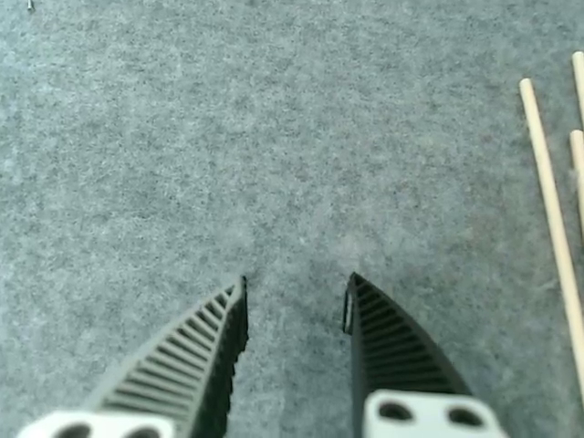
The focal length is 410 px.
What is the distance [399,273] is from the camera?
18.6 centimetres

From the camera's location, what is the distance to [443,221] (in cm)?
19.4

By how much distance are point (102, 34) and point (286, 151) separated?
0.135 m

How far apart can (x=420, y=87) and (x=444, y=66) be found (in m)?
0.020

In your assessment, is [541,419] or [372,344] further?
[541,419]

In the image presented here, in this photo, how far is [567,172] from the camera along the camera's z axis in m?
0.201

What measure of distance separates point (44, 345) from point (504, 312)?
0.655 ft

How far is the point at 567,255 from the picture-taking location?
182 mm

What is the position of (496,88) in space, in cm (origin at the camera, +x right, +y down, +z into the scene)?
(11.0, -7.0, 22.0)

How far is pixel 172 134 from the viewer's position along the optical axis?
21.7cm

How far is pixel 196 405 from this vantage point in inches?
3.09

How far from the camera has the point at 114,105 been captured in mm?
225

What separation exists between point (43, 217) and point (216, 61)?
0.123 metres

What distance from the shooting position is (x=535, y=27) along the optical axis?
9.22 inches

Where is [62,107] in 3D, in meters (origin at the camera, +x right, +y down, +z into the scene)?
(-0.124, -0.061, 0.226)

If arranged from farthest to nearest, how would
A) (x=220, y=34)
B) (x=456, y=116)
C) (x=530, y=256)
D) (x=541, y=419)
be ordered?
1. (x=220, y=34)
2. (x=456, y=116)
3. (x=530, y=256)
4. (x=541, y=419)

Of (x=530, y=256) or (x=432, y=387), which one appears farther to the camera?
(x=530, y=256)

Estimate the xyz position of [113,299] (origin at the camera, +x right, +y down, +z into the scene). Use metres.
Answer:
(-0.080, 0.036, 0.186)

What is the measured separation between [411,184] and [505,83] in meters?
0.081

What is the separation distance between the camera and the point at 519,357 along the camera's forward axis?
17.1 cm

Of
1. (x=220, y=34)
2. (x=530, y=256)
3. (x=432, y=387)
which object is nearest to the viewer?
(x=432, y=387)

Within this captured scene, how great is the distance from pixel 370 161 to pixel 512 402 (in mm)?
121
